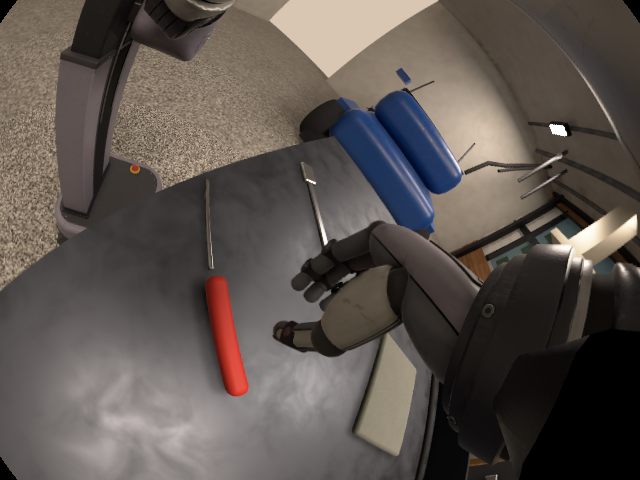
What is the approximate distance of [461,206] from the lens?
18.045 ft

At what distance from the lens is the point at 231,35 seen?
258.6 cm

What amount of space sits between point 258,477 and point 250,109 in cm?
251.6

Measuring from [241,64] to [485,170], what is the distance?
5.881 metres

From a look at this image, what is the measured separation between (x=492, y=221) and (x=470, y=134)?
8.137 feet

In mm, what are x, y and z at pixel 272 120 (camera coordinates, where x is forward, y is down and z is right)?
(2225, -1274, -506)

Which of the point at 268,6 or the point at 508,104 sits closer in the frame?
the point at 508,104

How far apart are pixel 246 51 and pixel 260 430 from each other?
412.6 cm

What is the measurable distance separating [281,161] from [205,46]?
2990mm

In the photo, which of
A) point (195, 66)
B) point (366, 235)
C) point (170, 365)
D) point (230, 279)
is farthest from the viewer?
point (195, 66)

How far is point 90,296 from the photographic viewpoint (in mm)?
132

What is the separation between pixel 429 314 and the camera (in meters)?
0.060

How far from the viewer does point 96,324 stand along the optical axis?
0.418 feet

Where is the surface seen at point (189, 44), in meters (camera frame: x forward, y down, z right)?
(0.286, -0.378, -0.252)

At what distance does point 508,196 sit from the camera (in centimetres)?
477.4

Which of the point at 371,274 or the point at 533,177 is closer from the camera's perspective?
the point at 371,274

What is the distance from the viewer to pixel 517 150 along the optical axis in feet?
13.582

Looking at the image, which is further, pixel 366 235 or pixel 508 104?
pixel 508 104

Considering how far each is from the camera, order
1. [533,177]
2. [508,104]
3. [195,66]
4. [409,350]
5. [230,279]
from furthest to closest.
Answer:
[533,177] → [508,104] → [195,66] → [409,350] → [230,279]

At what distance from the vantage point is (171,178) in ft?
3.670

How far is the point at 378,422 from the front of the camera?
296 millimetres

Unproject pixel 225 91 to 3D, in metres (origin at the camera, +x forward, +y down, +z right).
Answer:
(1.838, -1.462, -0.930)

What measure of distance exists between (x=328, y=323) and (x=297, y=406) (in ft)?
0.761
